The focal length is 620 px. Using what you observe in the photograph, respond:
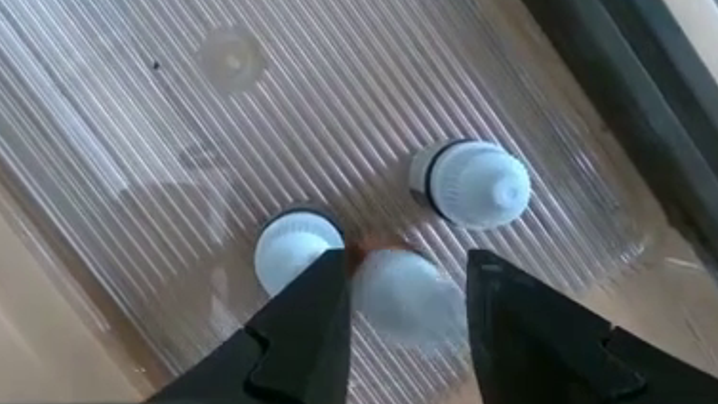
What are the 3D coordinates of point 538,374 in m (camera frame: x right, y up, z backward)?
(0.021, -0.020, -0.074)

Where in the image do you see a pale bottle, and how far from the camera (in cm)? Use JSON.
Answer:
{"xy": [400, 292], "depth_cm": 14.6}

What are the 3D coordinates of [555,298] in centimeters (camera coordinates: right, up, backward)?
(2.6, -1.3, -8.4)

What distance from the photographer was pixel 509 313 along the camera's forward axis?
8.2cm

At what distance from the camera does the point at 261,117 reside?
0.15 m

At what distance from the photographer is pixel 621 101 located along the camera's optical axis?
0.16 m

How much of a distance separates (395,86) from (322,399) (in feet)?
0.32

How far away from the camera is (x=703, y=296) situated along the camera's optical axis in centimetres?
16.7

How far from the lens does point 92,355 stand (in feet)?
0.50

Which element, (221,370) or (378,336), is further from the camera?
(378,336)

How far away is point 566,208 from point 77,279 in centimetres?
12.5

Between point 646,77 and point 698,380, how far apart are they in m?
0.11

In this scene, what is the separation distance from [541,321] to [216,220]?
0.318 ft

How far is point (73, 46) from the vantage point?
0.482 feet

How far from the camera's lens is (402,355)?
16.1 centimetres

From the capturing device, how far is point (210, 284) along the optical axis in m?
0.15

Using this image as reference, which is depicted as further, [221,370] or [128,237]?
[128,237]
